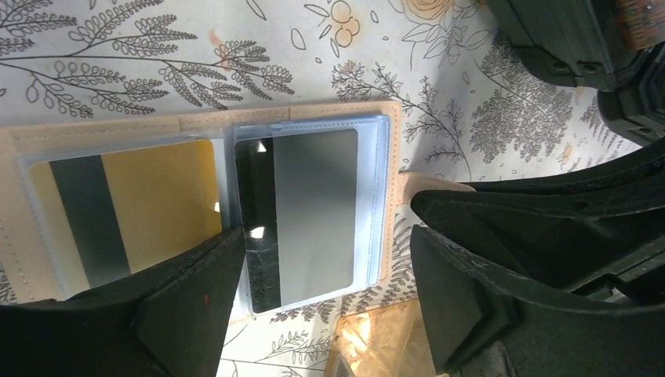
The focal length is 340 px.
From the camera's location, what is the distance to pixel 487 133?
21.9 centimetres

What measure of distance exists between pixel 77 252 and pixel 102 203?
0.068 feet

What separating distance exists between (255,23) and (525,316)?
124 mm

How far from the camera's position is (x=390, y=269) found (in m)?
0.218

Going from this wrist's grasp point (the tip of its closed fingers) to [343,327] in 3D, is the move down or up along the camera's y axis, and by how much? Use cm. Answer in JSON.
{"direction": "down", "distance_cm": 6.6}

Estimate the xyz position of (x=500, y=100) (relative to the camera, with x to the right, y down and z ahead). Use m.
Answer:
(0.107, -0.058, 0.214)

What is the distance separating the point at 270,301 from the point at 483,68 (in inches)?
6.90

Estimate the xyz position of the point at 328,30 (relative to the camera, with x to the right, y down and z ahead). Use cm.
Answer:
(-0.2, -6.7, 14.0)

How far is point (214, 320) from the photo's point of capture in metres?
0.110

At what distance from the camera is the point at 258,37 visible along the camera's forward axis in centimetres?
12.7

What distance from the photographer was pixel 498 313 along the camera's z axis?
72mm

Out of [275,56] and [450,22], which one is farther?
[450,22]

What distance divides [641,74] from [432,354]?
0.194 meters

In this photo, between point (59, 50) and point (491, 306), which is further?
point (59, 50)

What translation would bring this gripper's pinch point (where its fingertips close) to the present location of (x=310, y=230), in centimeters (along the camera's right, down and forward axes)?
(-0.9, -0.1, 1.1)

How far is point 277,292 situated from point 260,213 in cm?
4.5

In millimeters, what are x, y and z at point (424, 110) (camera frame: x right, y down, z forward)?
(49, -45, 184)

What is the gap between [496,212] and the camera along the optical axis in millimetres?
158

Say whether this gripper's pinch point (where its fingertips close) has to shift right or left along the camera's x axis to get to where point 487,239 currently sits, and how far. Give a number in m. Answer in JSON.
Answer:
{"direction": "right", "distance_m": 0.077}

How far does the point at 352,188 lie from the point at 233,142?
61 millimetres

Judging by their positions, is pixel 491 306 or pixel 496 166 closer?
pixel 491 306

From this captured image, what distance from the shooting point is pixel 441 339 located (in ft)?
0.352

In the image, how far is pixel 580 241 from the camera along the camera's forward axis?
13.4 centimetres

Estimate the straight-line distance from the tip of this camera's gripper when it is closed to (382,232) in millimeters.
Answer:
48

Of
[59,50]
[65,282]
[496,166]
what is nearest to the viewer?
[59,50]

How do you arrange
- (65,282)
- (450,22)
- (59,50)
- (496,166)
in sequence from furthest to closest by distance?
(496,166), (450,22), (65,282), (59,50)

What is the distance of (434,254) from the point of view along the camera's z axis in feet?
0.377
